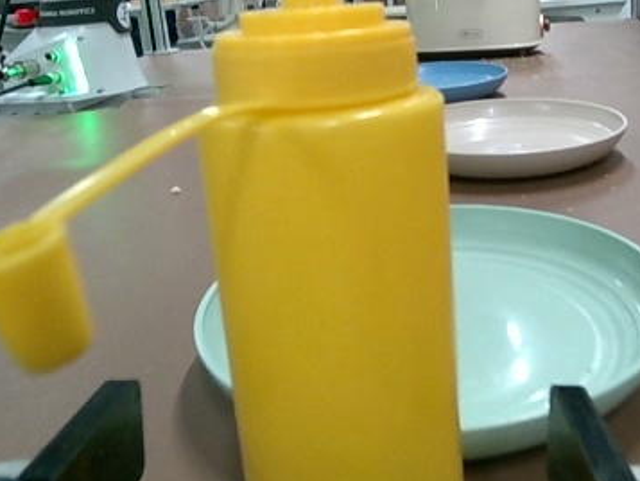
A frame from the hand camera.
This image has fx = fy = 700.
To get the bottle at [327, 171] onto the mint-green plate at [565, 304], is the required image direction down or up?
Down
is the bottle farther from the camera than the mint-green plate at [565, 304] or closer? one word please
Closer
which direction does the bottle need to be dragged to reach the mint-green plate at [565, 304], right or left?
Right
